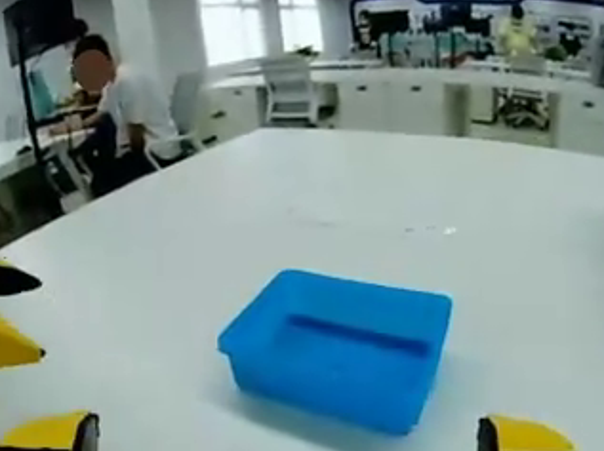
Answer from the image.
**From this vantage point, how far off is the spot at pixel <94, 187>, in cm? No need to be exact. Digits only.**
213

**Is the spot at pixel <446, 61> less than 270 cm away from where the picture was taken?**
nope

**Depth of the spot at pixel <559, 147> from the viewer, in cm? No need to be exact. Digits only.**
215

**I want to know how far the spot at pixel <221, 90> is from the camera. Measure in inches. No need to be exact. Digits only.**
125

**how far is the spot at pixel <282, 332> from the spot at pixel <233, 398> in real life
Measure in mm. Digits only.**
92

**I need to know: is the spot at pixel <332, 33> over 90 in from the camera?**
yep

